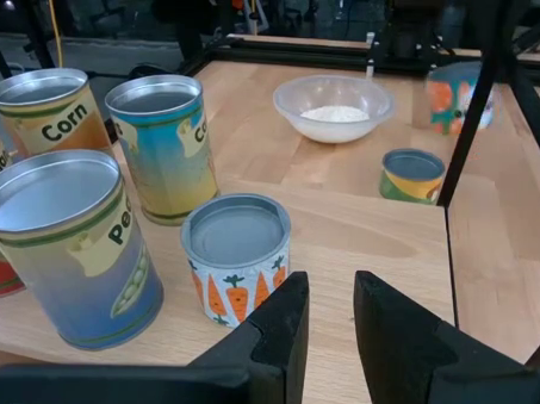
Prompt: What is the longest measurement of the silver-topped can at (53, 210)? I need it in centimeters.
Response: At full length, the silver-topped can at (53, 210) measures close to 11.5 cm.

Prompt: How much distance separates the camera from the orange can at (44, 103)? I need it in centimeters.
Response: The camera is separated from the orange can at (44, 103) by 26.6 cm.

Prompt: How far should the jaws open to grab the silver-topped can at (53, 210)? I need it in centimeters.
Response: Width-wise, the silver-topped can at (53, 210) comes in at 6.1 cm.

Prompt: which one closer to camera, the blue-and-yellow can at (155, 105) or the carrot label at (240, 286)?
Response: Of the blue-and-yellow can at (155, 105) and the carrot label at (240, 286), nearest the camera position is the carrot label.

